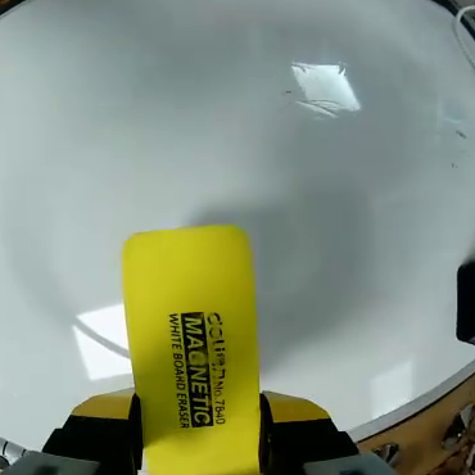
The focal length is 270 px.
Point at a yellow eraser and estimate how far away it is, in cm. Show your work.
Position in the image: (186, 276)
Edges: (131, 359), (257, 351)
Apparent size = sqrt((257 - 131)^2 + (359 - 351)^2) = 126 px
True size: about 4.6 cm
Depth = focal length * true size / apparent size = 270 * 4.6 / 126 = 9.9 cm
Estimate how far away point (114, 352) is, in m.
0.172
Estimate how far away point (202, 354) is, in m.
0.095
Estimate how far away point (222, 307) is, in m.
0.096
